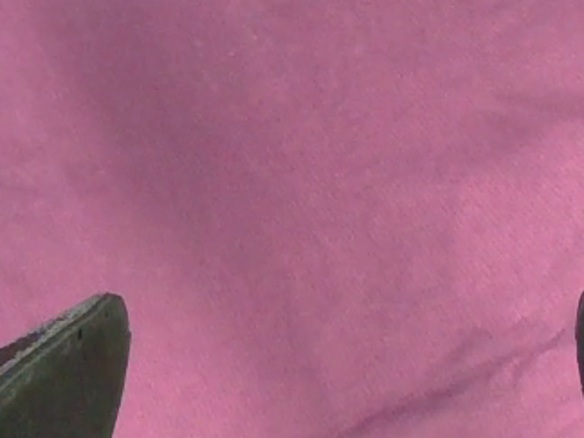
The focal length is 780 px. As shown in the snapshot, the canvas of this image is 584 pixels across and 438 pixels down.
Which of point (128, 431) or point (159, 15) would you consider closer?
point (159, 15)

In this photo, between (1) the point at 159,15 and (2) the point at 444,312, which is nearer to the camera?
(1) the point at 159,15

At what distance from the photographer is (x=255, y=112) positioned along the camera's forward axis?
25.2 centimetres

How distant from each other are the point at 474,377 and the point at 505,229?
5.4 centimetres

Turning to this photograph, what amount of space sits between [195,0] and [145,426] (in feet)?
0.462

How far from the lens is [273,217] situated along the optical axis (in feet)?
0.847

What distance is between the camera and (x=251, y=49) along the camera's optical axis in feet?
0.816

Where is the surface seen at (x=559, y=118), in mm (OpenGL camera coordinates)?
(91, 34, -257)

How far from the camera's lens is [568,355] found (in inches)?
10.70

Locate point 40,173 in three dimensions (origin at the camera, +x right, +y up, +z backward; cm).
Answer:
(-7.8, 1.4, -25.2)

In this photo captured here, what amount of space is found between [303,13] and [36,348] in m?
0.163

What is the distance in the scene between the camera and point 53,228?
0.255m

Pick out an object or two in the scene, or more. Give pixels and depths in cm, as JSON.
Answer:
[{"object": "purple cloth", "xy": [303, 47], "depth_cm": 24.9}]

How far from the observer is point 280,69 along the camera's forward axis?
0.821 ft

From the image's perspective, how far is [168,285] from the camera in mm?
260

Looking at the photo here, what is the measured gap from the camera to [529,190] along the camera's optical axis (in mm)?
261

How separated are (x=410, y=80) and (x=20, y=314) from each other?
0.483ft
